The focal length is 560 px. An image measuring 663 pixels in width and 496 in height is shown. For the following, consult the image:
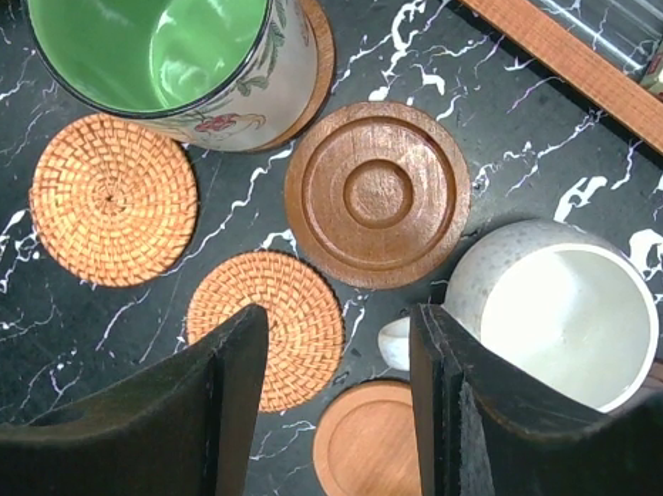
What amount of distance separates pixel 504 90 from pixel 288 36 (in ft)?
0.469

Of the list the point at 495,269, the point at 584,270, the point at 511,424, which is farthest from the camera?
the point at 584,270

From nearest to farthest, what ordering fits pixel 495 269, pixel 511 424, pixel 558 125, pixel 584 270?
pixel 511 424 < pixel 495 269 < pixel 584 270 < pixel 558 125

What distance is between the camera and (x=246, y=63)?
21.8cm

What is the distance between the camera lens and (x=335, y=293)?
1.118ft

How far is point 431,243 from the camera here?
12.72 inches

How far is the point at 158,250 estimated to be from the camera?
350mm

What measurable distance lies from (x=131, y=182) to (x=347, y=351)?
0.552 feet

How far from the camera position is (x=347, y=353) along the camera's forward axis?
343 millimetres

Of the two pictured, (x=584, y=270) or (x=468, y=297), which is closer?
(x=468, y=297)

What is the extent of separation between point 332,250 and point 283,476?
0.148 meters

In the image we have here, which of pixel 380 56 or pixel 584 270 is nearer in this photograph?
pixel 584 270

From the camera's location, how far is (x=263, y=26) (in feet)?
0.707

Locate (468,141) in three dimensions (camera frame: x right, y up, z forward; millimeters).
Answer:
(81, 63, 326)

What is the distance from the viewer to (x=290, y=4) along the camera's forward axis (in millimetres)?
239

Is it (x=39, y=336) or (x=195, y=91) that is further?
(x=39, y=336)

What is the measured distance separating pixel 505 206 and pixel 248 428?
239 millimetres

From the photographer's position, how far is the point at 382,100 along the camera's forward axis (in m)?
0.331

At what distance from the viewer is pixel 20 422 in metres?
0.376

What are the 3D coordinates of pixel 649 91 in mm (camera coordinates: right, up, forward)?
(171, 84, 289)

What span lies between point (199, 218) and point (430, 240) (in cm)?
14.2

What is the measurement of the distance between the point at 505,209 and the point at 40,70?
30.0cm

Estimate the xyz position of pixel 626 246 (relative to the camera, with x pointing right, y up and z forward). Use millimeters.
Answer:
(173, 1, 316)
